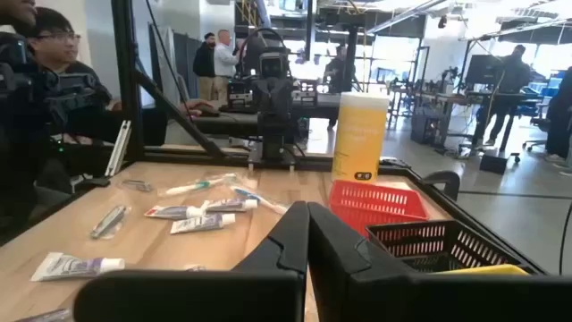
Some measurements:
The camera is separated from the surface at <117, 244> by 16 inches.
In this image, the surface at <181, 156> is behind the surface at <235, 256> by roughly 14 inches.
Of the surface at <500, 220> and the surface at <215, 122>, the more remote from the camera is the surface at <500, 220>.
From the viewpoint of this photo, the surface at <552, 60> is 157 inches away.
